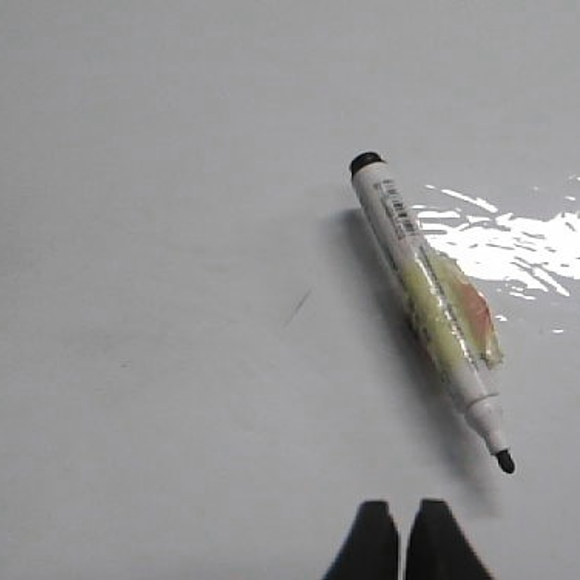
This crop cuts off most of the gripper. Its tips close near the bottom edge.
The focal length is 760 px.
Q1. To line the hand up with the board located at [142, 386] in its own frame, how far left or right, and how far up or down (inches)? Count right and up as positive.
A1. (-3.6, -1.6)

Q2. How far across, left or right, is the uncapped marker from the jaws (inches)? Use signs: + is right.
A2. +0.5

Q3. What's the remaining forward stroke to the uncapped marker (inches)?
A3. 6.0

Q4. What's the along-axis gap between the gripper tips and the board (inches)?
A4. 6.1

